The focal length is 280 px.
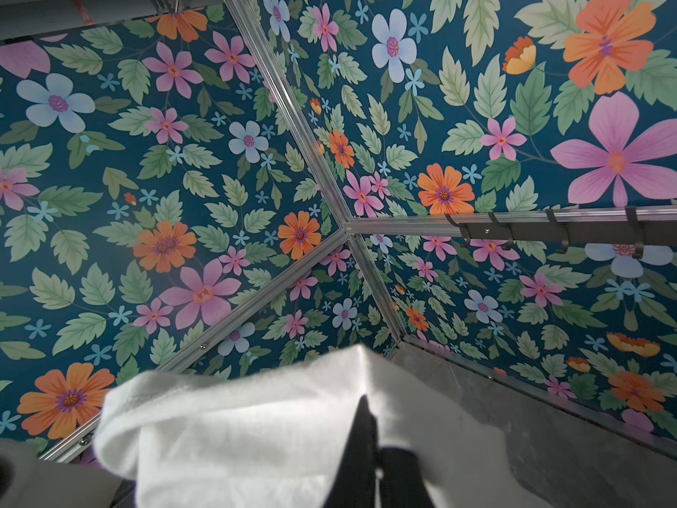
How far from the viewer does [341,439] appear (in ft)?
0.362

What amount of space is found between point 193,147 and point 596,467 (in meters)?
0.935

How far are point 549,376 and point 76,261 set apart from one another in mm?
927

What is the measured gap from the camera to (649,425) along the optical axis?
432 millimetres

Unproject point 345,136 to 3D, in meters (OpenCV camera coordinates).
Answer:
(0.021, -0.243, 0.622)

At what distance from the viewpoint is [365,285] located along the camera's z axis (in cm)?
90.0

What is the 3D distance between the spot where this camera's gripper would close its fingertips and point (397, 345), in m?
0.884

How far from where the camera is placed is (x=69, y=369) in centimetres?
57.1

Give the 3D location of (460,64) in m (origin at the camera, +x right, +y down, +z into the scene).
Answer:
(0.164, -0.239, 0.357)

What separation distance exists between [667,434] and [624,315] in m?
0.236

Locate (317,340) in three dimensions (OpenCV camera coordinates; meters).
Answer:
(-0.050, 0.231, 0.831)

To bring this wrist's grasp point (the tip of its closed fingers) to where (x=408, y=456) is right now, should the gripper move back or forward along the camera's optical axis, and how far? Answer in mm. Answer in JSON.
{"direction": "back", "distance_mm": 29}

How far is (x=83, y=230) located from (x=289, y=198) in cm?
38.5

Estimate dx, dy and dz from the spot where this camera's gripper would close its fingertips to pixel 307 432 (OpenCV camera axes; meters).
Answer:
(-0.023, 0.019, 0.023)

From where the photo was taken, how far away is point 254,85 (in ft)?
2.240

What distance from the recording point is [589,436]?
1.529ft

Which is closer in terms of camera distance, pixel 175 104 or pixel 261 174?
pixel 175 104

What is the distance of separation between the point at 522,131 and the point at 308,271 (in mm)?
585

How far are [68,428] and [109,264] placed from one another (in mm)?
273

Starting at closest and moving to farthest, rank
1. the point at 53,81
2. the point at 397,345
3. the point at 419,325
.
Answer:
the point at 53,81 → the point at 419,325 → the point at 397,345

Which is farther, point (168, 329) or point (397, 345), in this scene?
point (397, 345)

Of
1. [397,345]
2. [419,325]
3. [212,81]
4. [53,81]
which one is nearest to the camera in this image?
[53,81]

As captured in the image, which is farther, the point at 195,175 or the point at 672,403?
the point at 195,175

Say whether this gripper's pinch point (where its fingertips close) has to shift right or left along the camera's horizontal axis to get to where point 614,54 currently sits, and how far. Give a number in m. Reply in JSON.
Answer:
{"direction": "right", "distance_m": 0.261}

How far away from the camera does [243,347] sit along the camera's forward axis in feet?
2.376

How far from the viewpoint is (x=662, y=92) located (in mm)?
231

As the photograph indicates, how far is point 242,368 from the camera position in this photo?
0.728m
